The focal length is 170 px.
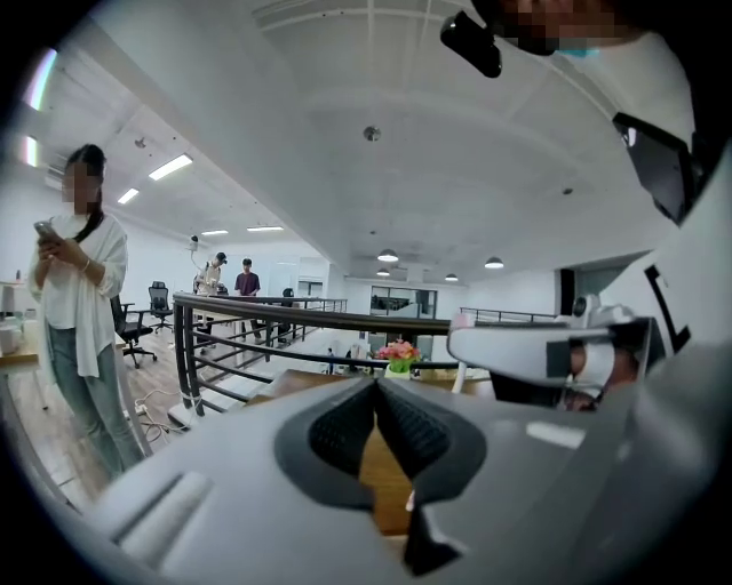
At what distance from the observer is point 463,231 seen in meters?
4.416

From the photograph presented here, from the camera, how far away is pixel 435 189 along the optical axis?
10.033ft

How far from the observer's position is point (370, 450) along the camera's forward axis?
333 millimetres

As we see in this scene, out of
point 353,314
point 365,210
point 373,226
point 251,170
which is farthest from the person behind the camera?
point 373,226

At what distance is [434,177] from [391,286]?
479.9 centimetres

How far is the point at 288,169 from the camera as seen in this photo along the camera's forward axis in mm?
1777

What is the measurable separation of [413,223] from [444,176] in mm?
1773

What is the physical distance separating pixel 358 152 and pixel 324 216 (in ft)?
4.594

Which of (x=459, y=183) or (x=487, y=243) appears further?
(x=487, y=243)

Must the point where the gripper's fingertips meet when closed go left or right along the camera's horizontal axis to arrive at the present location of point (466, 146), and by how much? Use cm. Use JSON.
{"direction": "right", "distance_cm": 147.7}

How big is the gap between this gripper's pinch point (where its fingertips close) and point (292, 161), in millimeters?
2572

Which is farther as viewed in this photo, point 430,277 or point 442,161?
point 430,277

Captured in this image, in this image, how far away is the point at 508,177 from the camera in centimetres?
227.8

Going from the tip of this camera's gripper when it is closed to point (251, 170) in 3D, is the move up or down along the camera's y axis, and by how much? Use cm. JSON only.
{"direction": "up", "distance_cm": 118.3}

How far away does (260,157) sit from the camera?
1272mm

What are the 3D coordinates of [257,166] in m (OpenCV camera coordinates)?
(-1.077, -1.226, 1.298)

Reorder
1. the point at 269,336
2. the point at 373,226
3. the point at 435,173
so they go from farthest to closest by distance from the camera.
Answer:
the point at 373,226
the point at 435,173
the point at 269,336

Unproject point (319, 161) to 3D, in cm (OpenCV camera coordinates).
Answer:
(-80.4, -215.3, 241.3)

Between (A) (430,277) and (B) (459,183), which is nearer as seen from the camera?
(B) (459,183)

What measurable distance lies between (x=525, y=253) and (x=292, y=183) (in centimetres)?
591.0

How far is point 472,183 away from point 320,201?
2.914 metres

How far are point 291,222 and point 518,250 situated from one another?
19.611 ft

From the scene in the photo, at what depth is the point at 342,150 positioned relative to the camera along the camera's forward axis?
2.317m

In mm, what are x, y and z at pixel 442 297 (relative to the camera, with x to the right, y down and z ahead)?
(3105, 268, 6947)

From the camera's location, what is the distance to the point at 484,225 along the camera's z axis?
3953mm

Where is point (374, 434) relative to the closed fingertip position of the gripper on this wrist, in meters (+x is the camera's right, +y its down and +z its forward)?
(0.009, 0.337, 0.279)

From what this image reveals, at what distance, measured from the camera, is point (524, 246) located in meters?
3.912
